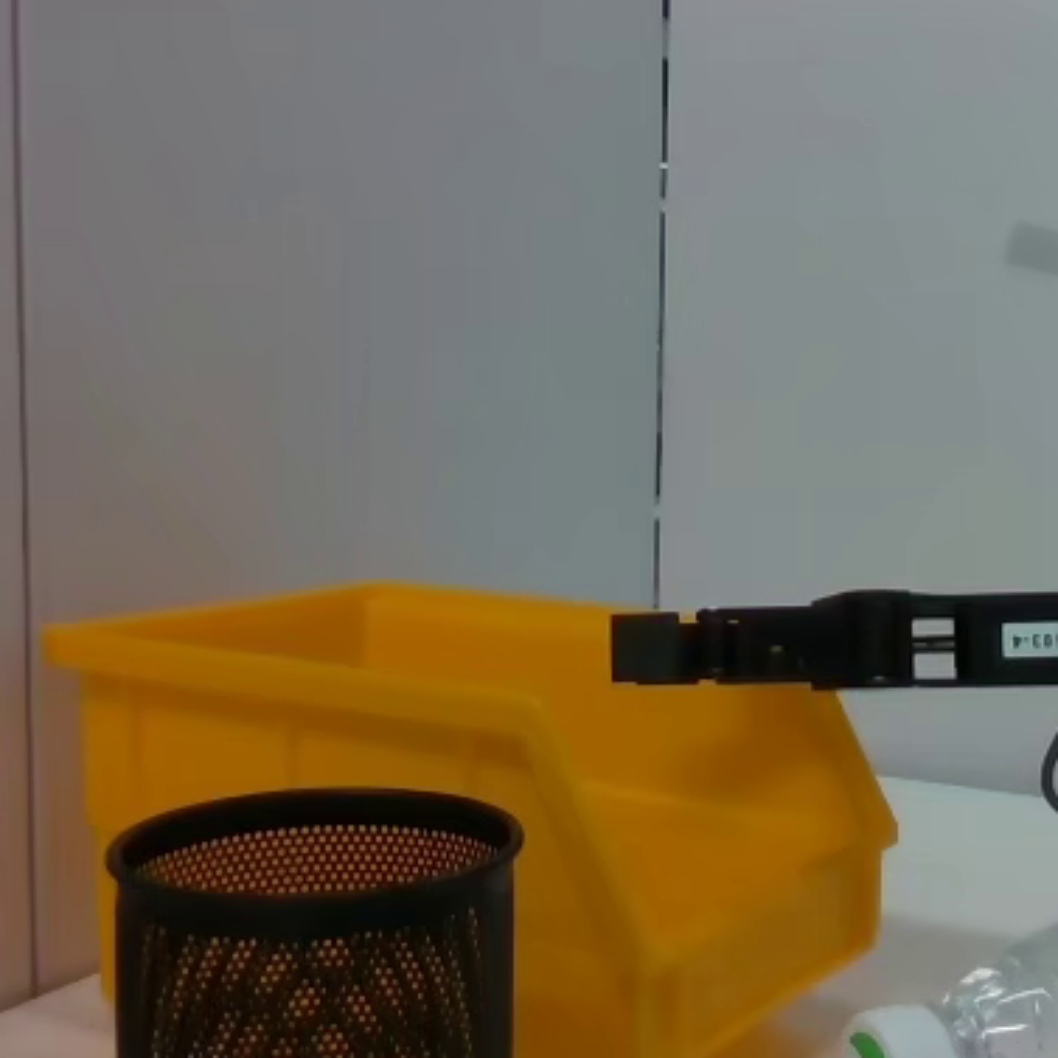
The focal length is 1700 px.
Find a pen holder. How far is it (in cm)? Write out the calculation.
Location: (315, 1000)
Edge pixels: (113, 996), (512, 996)
Size in pixels = 512 − 113 = 399 px
Actual size ≈ 7.7 cm
Distance = focal length × actual size ÷ size in pixels = 1700 × 7.7 ÷ 399 = 32.8 cm
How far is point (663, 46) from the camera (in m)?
0.866
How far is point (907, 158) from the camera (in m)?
0.833
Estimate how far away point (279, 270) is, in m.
0.621
